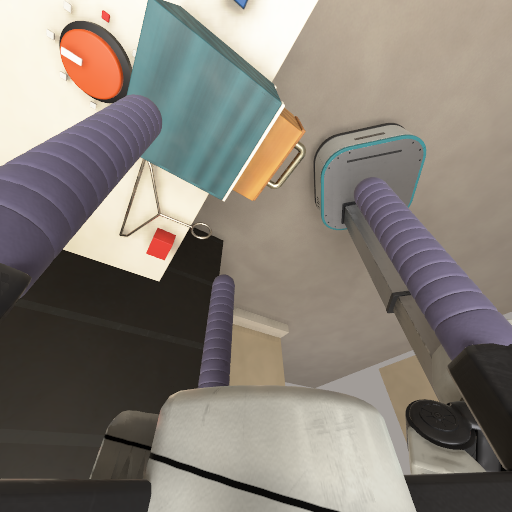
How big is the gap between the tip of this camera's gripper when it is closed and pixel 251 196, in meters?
0.368

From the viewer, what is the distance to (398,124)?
1.165m

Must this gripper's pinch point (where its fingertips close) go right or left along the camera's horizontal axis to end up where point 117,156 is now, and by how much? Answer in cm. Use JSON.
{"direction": "left", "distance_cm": 3.5}

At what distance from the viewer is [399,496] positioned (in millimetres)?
37

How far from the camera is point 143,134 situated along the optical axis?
0.266 ft

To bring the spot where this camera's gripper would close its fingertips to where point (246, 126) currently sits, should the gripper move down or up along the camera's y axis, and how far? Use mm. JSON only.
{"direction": "up", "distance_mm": 180}

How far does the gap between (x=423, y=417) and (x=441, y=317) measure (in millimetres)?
558

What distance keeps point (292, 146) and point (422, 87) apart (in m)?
1.188

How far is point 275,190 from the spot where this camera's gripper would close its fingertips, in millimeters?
1423

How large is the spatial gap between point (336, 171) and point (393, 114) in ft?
1.489

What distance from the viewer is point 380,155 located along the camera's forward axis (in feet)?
3.592

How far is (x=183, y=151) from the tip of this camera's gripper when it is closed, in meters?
0.324

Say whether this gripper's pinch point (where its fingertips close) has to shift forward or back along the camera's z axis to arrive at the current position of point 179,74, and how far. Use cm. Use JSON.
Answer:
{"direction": "forward", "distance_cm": 18.7}

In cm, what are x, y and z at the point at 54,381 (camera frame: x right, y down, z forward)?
(-69.4, 43.2, 79.4)

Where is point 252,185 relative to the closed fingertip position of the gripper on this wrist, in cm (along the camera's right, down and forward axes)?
(-0.3, -11.6, 33.7)

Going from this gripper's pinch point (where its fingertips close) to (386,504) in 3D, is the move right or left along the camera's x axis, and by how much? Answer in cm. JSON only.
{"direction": "right", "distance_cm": 2.3}

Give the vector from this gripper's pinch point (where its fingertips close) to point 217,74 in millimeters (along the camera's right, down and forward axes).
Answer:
(-50, -227, 187)

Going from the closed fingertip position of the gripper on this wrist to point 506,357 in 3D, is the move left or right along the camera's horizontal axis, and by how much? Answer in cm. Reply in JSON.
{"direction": "right", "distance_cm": 6.3}

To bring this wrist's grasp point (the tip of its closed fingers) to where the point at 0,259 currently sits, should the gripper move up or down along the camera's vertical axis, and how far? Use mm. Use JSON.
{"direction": "down", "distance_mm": 29}

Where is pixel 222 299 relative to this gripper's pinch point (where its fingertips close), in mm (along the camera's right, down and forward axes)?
(-19, 58, 19)
